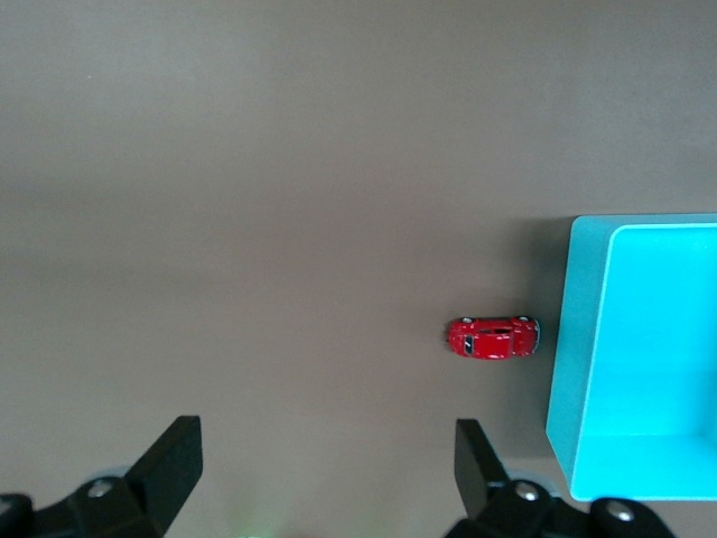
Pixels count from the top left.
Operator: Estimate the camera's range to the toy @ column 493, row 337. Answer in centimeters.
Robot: The toy @ column 493, row 337 sits about 50.7 cm away.
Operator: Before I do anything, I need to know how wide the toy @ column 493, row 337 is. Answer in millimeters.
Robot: I'd put it at 49 mm.
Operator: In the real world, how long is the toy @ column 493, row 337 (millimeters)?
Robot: Roughly 109 mm.
